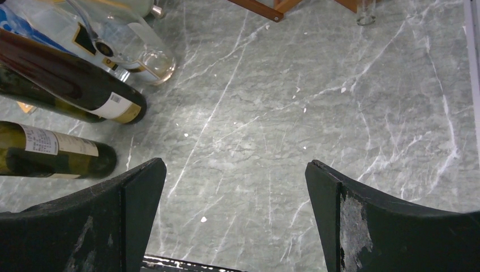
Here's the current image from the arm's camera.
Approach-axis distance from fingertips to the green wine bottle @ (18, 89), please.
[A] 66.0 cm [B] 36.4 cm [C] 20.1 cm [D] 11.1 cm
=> [C]
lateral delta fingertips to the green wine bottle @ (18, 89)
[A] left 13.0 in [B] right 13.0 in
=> [A]
